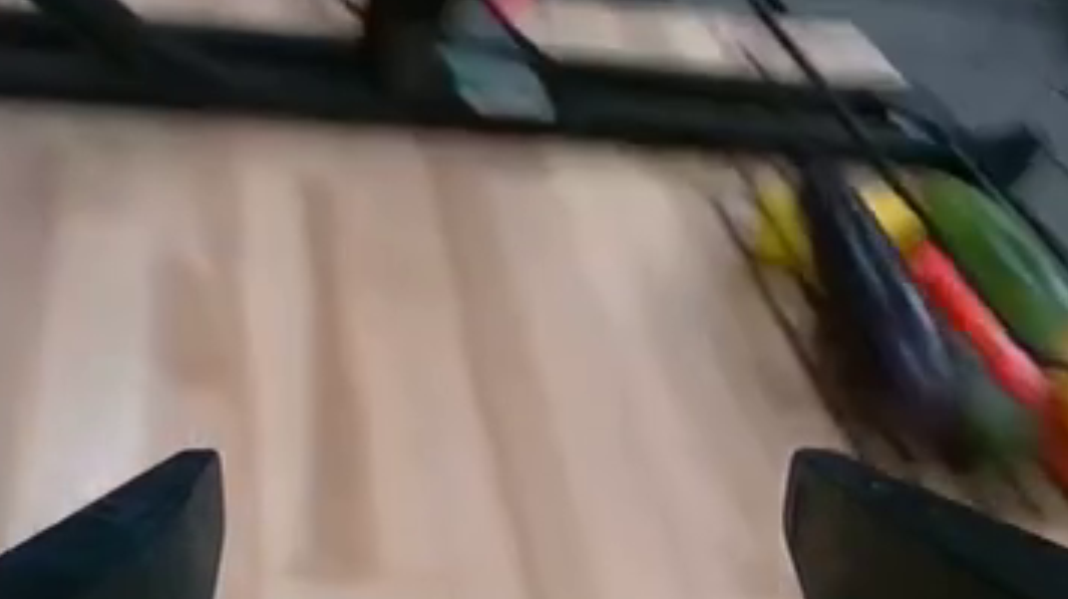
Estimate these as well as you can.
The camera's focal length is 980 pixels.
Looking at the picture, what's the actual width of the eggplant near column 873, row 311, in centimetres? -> 4.6 cm
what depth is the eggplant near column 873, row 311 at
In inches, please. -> 18.4 in
